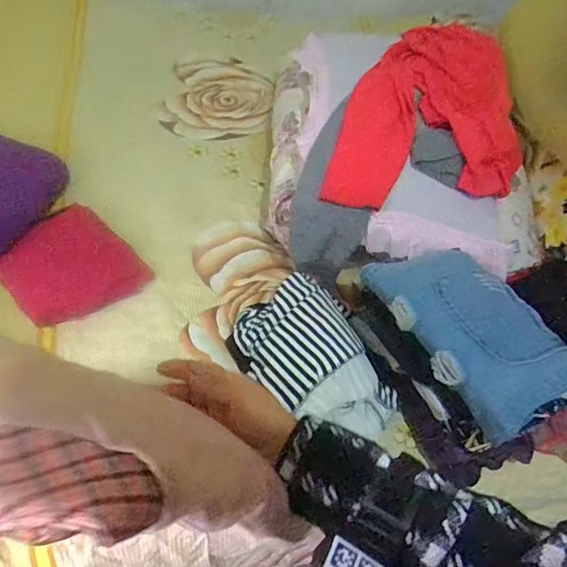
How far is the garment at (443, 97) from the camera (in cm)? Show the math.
Edge pixels: (329, 161), (522, 161)
Real size ≈ 31.3 cm
Apparent size = 522 - 329 = 193 px
Focal length ≈ 470 px
Depth = focal length · real size / apparent size = 470 · 31.3 / 193 = 76.2 cm
